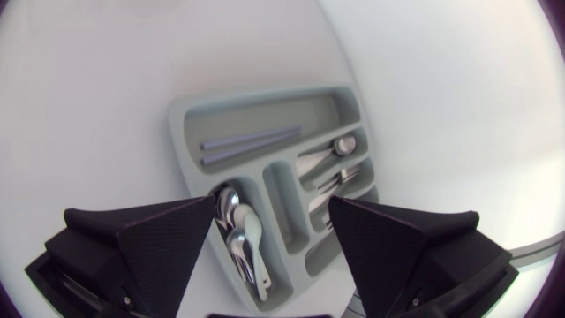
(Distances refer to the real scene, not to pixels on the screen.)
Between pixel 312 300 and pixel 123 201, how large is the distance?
353 mm

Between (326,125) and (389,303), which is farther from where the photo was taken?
(326,125)

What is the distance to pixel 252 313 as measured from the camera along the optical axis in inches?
7.20

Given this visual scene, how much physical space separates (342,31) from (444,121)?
0.409 metres

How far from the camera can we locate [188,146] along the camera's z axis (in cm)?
20.4

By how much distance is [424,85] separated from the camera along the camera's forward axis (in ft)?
1.383

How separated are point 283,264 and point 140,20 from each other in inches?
14.05

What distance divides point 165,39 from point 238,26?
13.0cm

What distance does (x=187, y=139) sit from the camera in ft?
0.672

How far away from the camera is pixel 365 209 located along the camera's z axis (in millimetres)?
70

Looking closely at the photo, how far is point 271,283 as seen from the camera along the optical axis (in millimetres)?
230

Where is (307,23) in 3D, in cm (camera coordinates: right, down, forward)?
(8.3, -31.4, 42.8)

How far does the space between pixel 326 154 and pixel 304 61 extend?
192 millimetres

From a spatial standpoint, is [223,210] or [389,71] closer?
[223,210]

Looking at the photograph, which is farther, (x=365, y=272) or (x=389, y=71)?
(x=389, y=71)

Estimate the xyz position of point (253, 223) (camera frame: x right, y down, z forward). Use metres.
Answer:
(-0.024, 0.086, 0.218)

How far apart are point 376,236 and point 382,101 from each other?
57.3 centimetres

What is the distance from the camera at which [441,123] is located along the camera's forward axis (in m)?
0.417

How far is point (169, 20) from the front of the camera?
20.1cm

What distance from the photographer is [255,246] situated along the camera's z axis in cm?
22.0

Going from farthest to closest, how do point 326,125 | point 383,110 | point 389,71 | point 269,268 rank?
point 383,110 → point 389,71 → point 326,125 → point 269,268

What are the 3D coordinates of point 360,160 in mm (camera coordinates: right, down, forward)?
(166, 22, 363)

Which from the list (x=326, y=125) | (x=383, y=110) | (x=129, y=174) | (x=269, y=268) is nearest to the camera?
(x=129, y=174)
